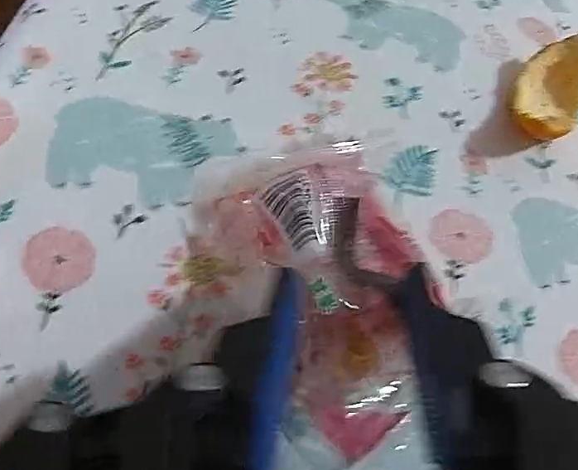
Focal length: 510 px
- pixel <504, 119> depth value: 7.7 inches
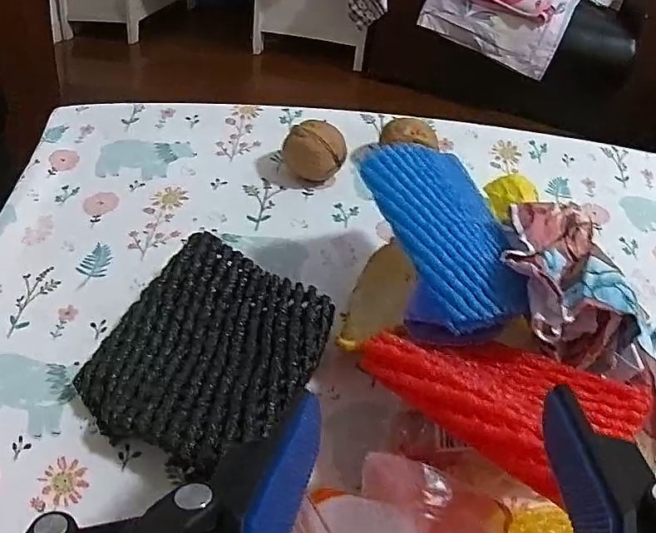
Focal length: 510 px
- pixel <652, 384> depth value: 7.0 inches
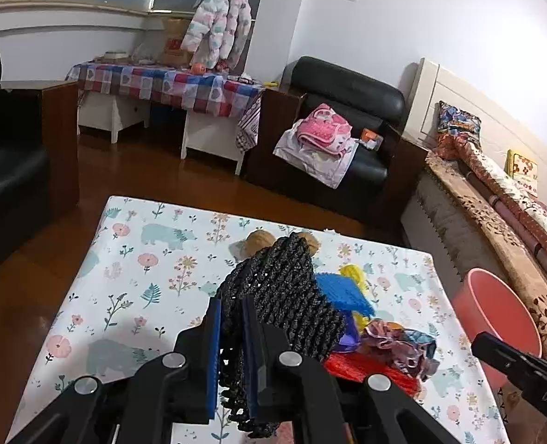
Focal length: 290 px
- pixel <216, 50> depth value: 57.9 inches
